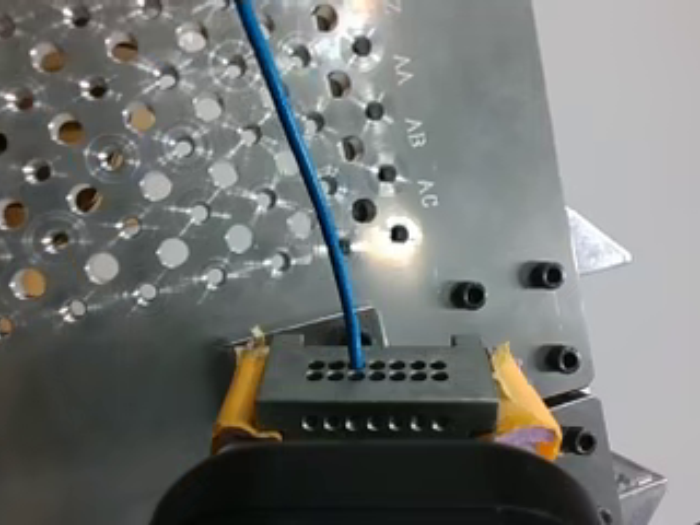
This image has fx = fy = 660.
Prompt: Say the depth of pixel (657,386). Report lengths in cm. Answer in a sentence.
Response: From where the picture was taken, pixel (657,386) is about 26.9cm away.

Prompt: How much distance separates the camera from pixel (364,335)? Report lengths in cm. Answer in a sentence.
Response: The photo places pixel (364,335) at a depth of 20.4cm.

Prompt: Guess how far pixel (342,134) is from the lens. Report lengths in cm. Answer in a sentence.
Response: The distance between the lens and pixel (342,134) is 20.8cm.

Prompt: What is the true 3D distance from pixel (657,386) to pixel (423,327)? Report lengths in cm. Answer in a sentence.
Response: Pixel (423,327) lies at a distance from pixel (657,386) of about 11.9cm.

